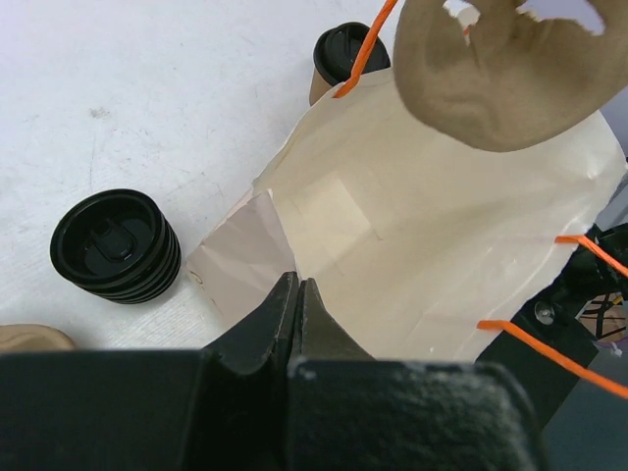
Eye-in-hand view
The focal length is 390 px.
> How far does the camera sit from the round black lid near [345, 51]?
About 41.5 centimeters.
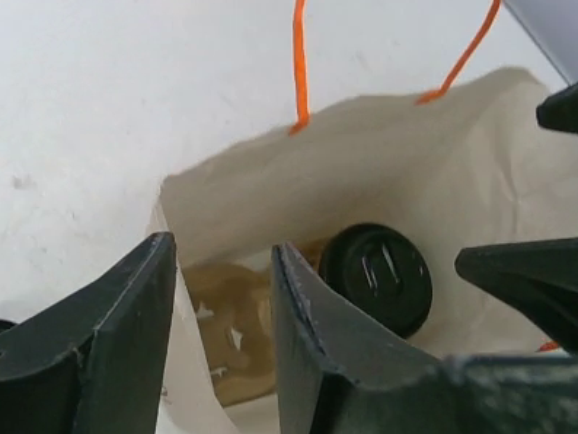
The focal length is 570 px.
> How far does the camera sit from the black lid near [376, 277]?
About 41.4 centimeters.
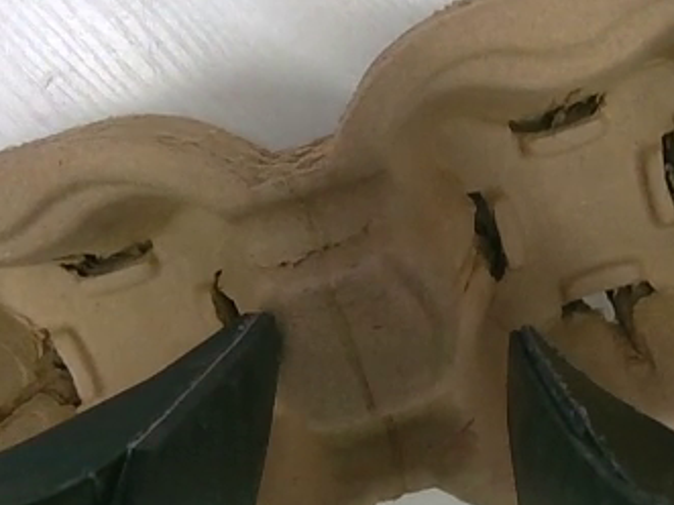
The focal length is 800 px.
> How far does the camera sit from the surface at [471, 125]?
About 17.6 centimeters.
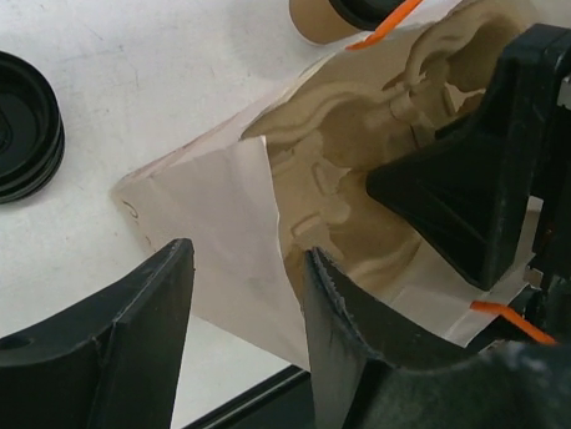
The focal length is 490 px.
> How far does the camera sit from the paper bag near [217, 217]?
About 20.3 centimeters.
